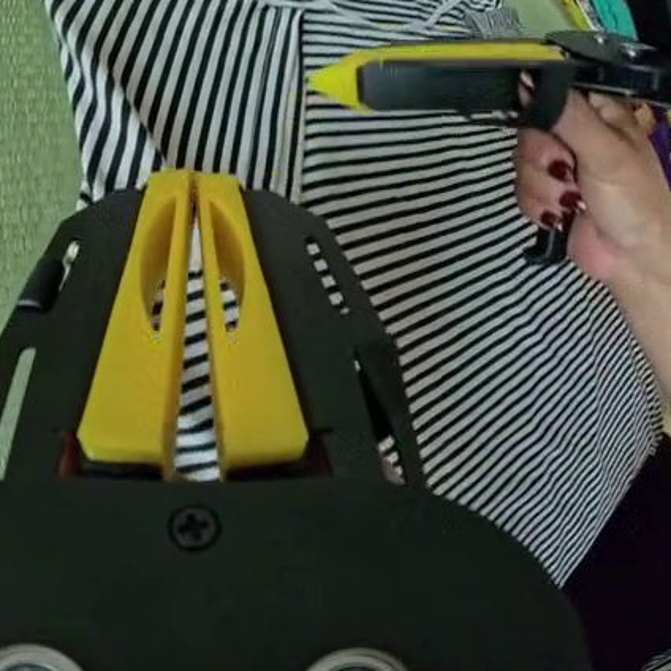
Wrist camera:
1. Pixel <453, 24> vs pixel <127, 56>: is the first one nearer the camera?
No
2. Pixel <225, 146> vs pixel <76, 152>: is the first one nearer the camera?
No
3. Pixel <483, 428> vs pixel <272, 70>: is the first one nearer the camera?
No
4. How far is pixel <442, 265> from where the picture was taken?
Approx. 312 millimetres
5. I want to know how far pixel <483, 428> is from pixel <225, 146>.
Approx. 259 millimetres
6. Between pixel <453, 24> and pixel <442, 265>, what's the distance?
Approx. 266 millimetres
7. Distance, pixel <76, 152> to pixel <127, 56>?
Approx. 63 millimetres
